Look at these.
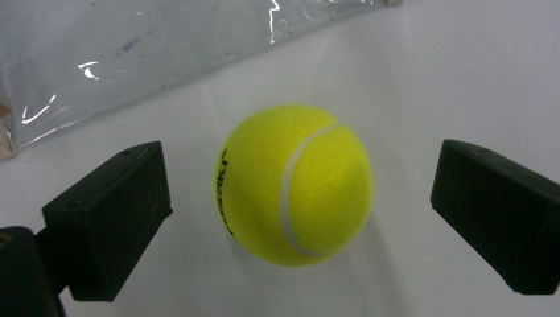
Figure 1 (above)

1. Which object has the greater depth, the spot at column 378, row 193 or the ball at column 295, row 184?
The spot at column 378, row 193
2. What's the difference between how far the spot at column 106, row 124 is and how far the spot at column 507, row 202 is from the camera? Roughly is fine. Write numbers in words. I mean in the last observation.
Ten centimetres
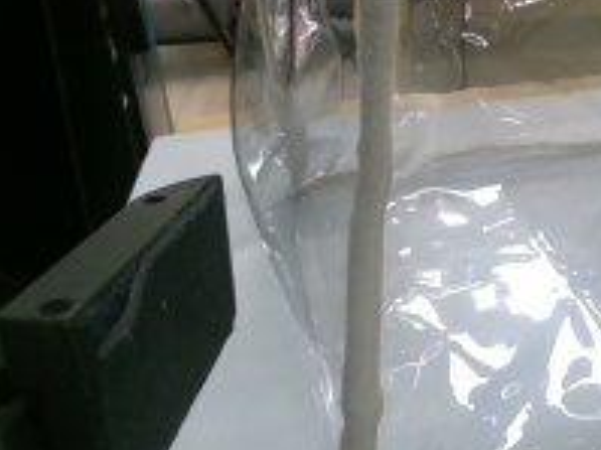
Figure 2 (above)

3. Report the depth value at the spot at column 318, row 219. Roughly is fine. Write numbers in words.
Thirty-three centimetres
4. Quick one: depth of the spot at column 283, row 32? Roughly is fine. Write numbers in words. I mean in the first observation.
Seventeen centimetres
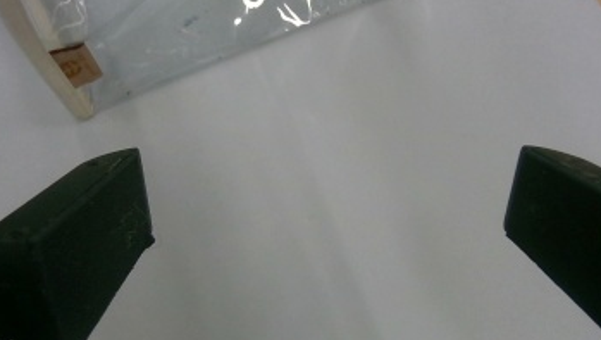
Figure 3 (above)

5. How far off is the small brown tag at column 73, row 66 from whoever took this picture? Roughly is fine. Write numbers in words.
Twenty-one centimetres
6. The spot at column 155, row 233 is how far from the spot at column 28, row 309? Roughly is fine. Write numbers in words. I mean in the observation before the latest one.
Two centimetres
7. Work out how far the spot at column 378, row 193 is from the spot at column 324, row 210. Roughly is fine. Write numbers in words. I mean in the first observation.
Seven centimetres
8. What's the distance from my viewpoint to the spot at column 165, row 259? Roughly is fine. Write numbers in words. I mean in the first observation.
Fifteen centimetres
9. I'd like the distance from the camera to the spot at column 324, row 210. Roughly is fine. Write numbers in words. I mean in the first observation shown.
Ten centimetres
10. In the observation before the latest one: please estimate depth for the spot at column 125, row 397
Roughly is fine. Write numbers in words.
Eight centimetres
